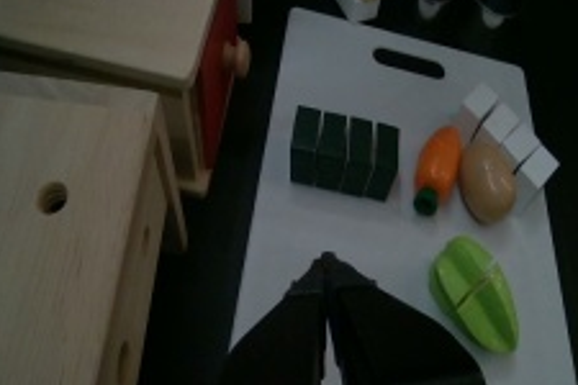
The board has a depth from the camera of 337 mm.
From the image, the width of the carrot is estimated at 33 mm.
The camera is separated from the carrot by 326 mm.
